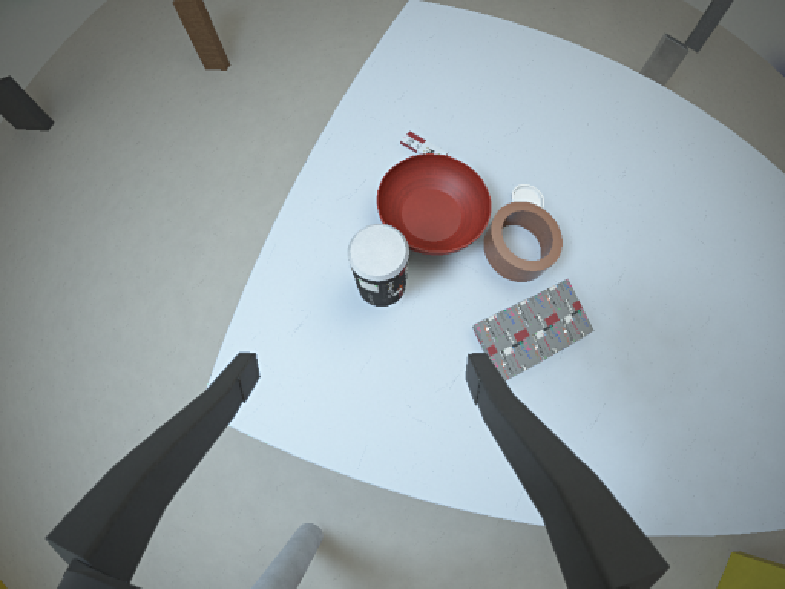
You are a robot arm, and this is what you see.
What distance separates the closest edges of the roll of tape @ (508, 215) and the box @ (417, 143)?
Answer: 0.13 m
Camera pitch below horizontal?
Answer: 74°
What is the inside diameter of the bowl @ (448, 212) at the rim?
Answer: 0.15 m
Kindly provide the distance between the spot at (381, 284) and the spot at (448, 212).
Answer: 0.20 m
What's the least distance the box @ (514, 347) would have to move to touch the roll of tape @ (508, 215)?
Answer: 0.02 m
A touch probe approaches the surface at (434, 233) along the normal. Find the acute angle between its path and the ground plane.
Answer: 87°
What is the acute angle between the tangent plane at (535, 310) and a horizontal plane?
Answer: 0°
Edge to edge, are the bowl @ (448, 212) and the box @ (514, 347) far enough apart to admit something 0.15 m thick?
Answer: No
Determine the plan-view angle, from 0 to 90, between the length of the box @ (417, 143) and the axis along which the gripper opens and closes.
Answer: 38°
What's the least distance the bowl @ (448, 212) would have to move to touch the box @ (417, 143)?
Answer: 0.02 m
